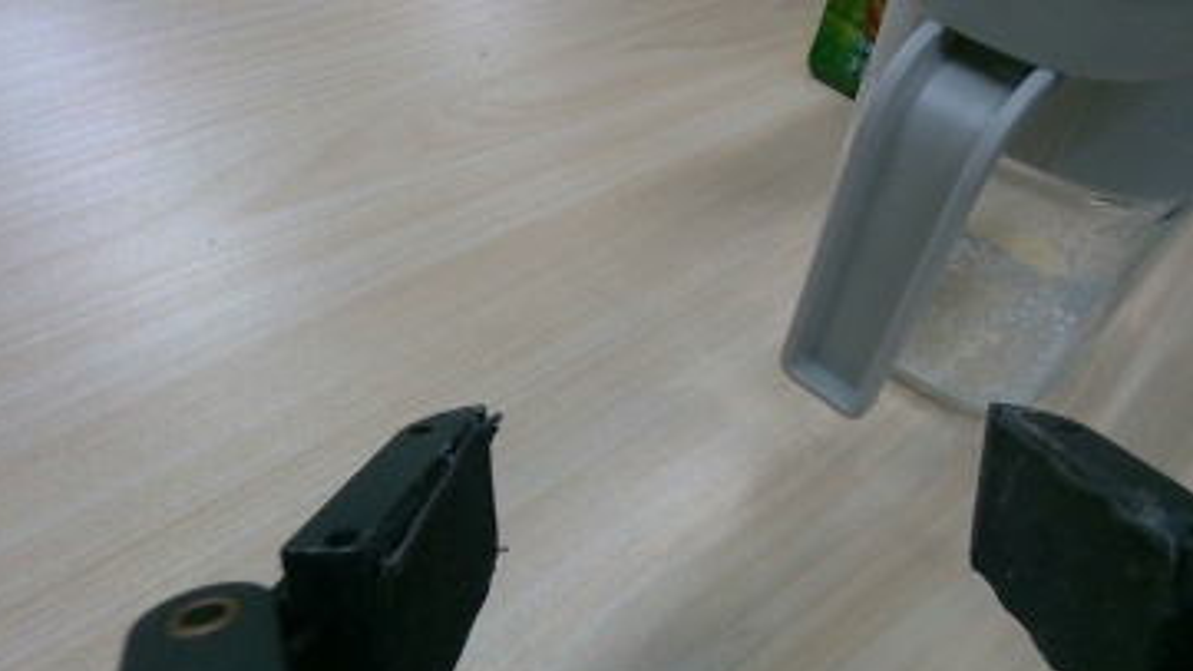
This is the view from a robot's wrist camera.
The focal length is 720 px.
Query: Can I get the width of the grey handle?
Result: 0.9 inches
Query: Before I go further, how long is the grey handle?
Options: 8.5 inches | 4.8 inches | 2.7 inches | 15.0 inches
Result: 2.7 inches
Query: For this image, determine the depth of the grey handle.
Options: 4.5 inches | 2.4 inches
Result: 4.5 inches
